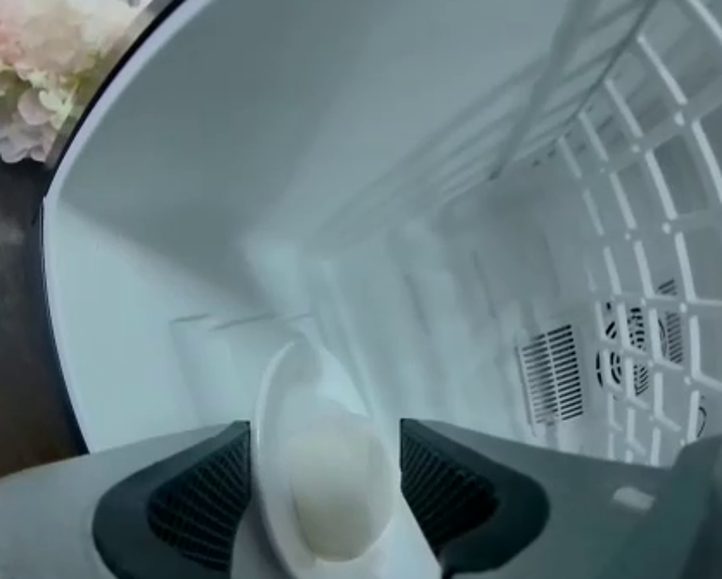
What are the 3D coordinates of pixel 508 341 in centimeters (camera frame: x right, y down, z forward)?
(12.6, 4.3, 20.6)

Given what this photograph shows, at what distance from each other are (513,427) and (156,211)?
29.7 cm

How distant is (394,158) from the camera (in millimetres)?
115

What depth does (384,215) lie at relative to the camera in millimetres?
190

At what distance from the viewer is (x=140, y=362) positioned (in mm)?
70

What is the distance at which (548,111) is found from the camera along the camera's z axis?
0.100 metres

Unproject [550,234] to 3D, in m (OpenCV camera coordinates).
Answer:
(0.156, -0.046, 0.190)

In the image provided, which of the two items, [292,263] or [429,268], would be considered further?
[429,268]

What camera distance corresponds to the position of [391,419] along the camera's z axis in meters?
0.232

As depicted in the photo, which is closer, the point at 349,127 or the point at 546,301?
the point at 349,127

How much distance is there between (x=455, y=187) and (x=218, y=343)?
177mm

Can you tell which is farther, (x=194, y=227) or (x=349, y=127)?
(x=194, y=227)

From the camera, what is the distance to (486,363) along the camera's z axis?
0.211m

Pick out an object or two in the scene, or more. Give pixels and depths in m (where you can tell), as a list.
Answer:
- fridge [220, 203]: 0.097 m
- plate [285, 419]

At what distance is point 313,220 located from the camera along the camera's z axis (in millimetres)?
153

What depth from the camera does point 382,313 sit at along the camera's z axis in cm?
23.1

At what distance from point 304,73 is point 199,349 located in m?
0.104
